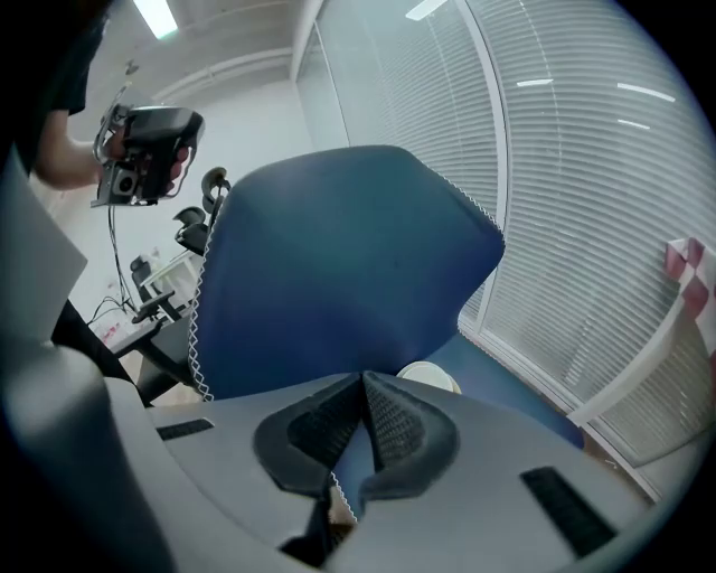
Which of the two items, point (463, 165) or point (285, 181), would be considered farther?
point (463, 165)

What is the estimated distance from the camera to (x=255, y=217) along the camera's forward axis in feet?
0.516

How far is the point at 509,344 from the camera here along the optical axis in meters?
0.628

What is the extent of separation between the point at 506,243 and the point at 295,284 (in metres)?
0.693

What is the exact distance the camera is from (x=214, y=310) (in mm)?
139

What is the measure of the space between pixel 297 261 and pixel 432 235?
0.186 meters

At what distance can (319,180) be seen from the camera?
0.178 meters

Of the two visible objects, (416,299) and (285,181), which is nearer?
(285,181)

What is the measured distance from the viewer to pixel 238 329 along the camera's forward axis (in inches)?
6.00

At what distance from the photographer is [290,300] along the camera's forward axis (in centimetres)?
17.5

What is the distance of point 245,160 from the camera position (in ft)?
4.925

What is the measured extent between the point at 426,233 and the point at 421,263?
44 millimetres

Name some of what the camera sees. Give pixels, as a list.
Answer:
- dish [431, 377]

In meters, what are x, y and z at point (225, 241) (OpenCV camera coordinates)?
(-0.142, -0.050, 0.146)

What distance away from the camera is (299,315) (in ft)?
0.596

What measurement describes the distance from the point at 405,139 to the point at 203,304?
3.308 ft

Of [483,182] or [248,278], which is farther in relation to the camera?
[483,182]

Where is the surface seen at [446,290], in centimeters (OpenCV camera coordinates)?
(14.8, 0.2, 27.4)
